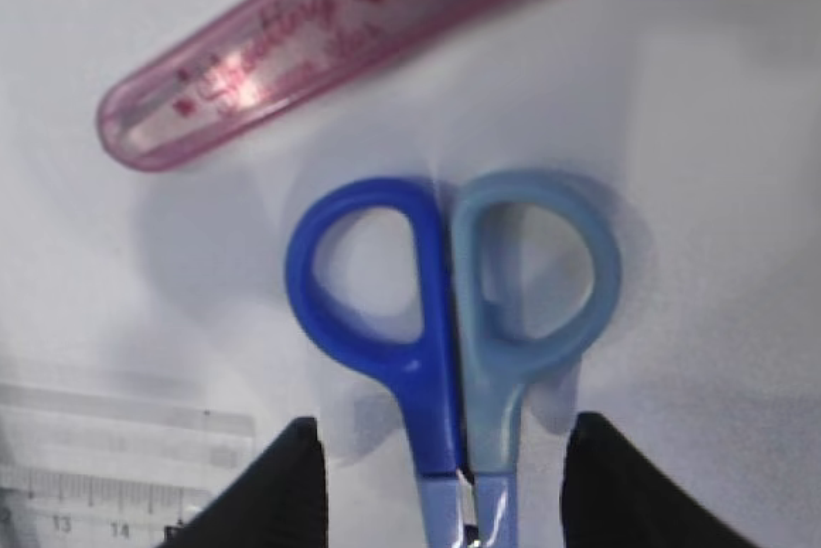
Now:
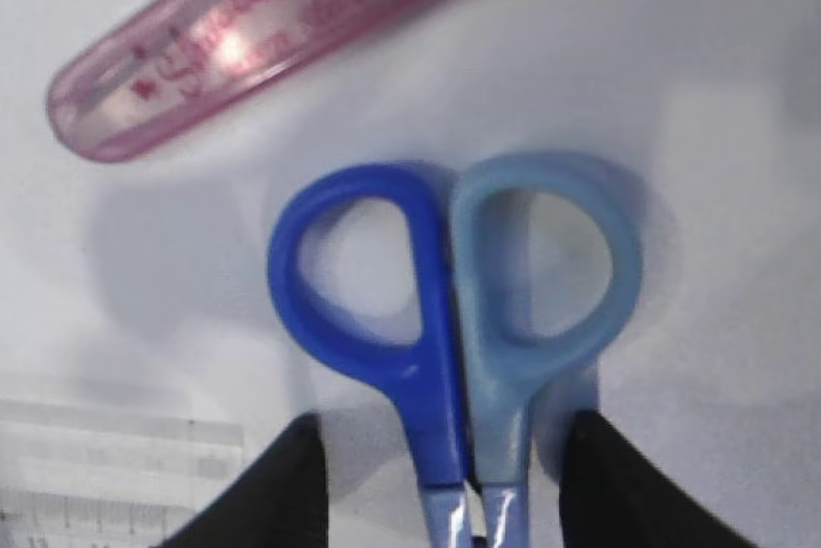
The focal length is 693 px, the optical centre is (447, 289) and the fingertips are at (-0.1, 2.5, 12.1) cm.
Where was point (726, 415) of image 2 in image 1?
[701, 414]
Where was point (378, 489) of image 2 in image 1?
[379, 477]
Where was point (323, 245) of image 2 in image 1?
[336, 250]
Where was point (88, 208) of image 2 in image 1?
[126, 211]
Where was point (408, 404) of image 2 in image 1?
[408, 397]
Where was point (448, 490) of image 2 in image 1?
[442, 479]
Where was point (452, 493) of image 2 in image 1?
[446, 482]
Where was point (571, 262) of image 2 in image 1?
[558, 270]
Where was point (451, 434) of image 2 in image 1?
[447, 426]
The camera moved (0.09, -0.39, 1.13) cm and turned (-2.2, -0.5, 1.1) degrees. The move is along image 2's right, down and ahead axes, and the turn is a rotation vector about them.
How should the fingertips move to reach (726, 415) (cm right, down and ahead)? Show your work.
In image 1: (701, 414)
Lens distortion: small
Without the rotation = (701, 414) rotated by (2.2, 0.5, -1.1) degrees = (708, 382)
Disparity in y = 382 - 415 = -33 px
Pixels from centre = 382 - 289 = 93 px
Depth = (focal length × move down - pixels from centre × move ahead) / disparity = (693 × (-0.39) - 93 × 1.13) / (-33) = (-270.27 - 105.09) / (-33) = -375.36 / (-33) = 11.4 cm
Right of the camera = (x - centre x) × depth / focal length = (726 - 447) × 11.4 / 693 = 4.6 cm
Down from the camera = (y - centre y) × depth / focal length = (415 - 289) × 11.4 / 693 = 2.1 cm
Offset = (right, down, depth) - fingertips = (4.6, 2.1, 11.4) - (-0.1, 2.5, 12.1) = (4.7, -0.4, -0.7) cm
Between the fingers? maybe
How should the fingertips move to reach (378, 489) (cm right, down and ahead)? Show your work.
In image 1: (379, 477)
Lens distortion: small
Without the rotation = (379, 477) rotated by (2.2, 0.5, -1.1) degrees = (389, 450)
Disparity in y = 450 - 489 = -39 px
Pixels from centre = 450 - 289 = 161 px
Depth = (focal length × move down - pixels from centre × move ahead) / disparity = (693 × (-0.39) - 161 × 1.13) / (-39) = (-270.27 - 181.93) / (-39) = -452.2 / (-39) = 11.6 cm
Right of the camera = (x - centre x) × depth / focal length = (378 - 447) × 11.6 / 693 = -1.2 cm
Down from the camera = (y - centre y) × depth / focal length = (489 - 289) × 11.6 / 693 = 3.3 cm
Offset = (right, down, depth) - fingertips = (-1.2, 3.3, 11.6) - (-0.1, 2.5, 12.1) = (-1.1, 0.8, -0.5) cm
Between the fingers? yes
